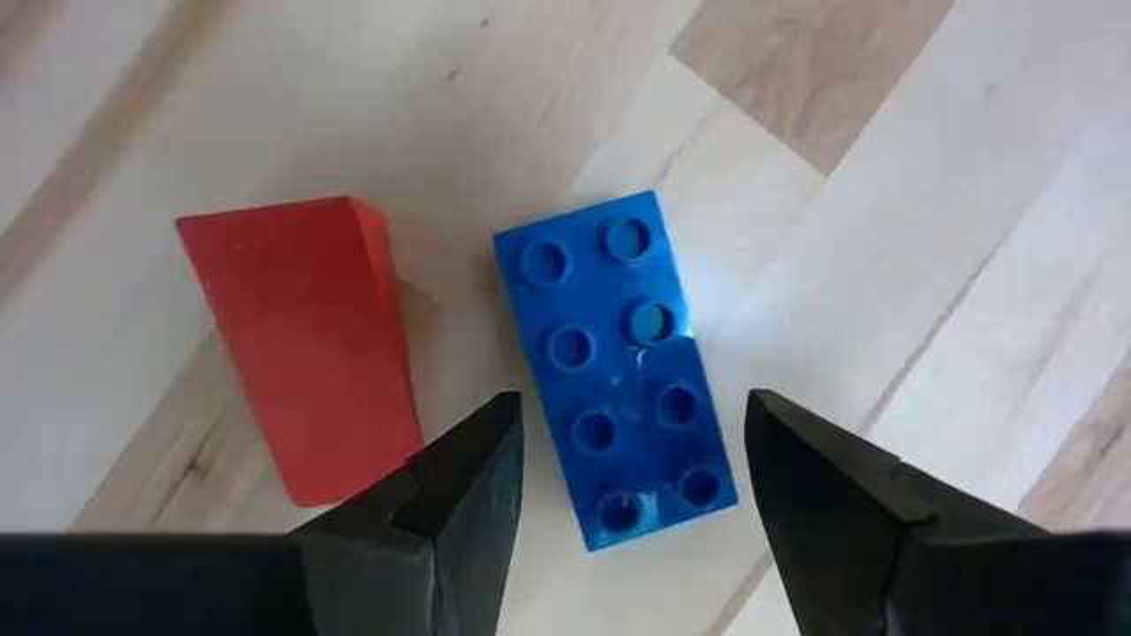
What is the depth value of the red smooth-sided wedge-shaped plastic brick located at column 308, row 345? (Unit: cm)
=> About 10.4 centimetres.
What does the dark blue studded plastic brick located at column 615, row 370 measure across? (Unit: cm)
=> 3.0 centimetres wide.
How big is the dark blue studded plastic brick located at column 615, row 370 along its longest side? (Unit: cm)
=> It comes to about 6.2 centimetres.
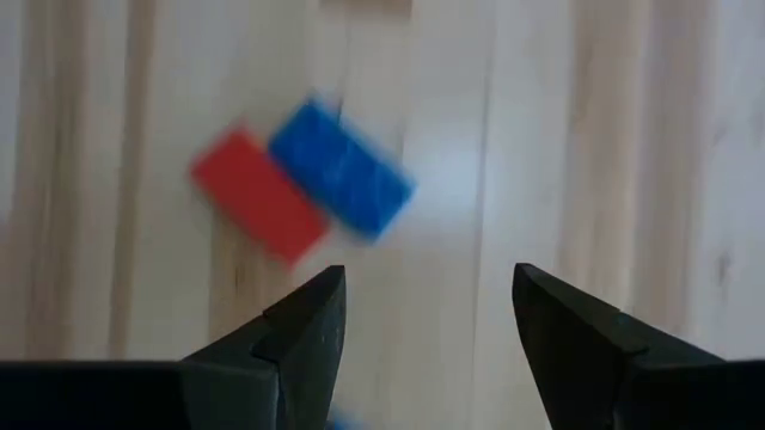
What is the depth value of the red block located at column 257, row 212? (Unit: cm)
=> About 17.3 centimetres.
What does the red block located at column 257, row 212 measure across? (Unit: cm)
=> 3.1 centimetres wide.
How big is the red block located at column 257, row 212 along its longest side? (Unit: cm)
=> It comes to about 6.1 centimetres.
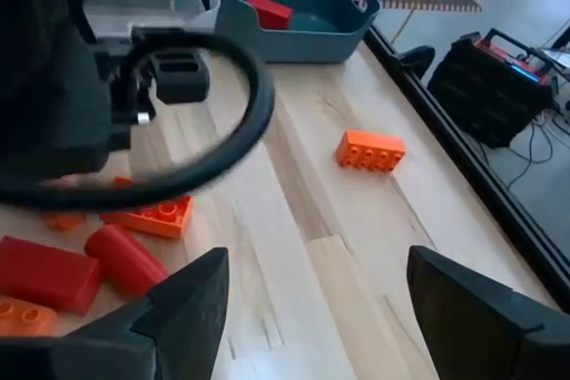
What is the depth value of the lone orange brick located at column 371, row 149? (Unit: cm)
=> About 37.3 centimetres.
What does the lone orange brick located at column 371, row 149 measure across? (Unit: cm)
=> 4.0 centimetres wide.
How big is the lone orange brick located at column 371, row 149 along its longest side? (Unit: cm)
=> It comes to about 6.8 centimetres.
